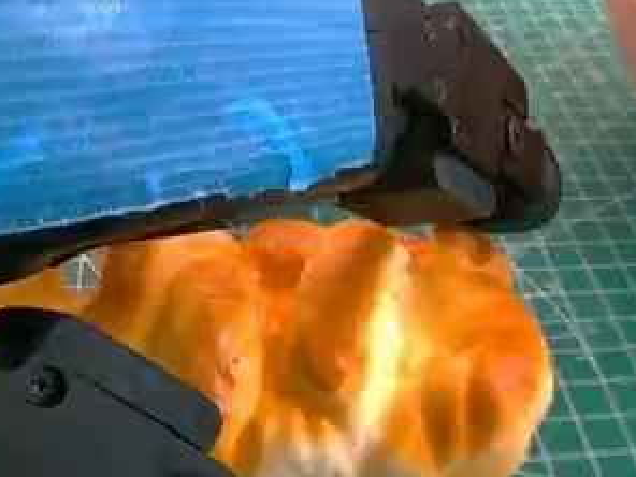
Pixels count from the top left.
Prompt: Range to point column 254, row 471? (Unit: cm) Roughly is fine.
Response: 12 centimeters

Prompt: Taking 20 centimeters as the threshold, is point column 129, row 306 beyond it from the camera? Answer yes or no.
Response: no

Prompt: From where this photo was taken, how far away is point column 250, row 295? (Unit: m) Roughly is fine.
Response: 0.13 meters

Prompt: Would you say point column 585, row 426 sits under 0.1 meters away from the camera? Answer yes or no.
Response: no

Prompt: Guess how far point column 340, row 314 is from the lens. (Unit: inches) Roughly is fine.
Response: 5 inches

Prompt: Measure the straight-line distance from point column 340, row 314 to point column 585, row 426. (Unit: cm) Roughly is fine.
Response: 7 centimeters

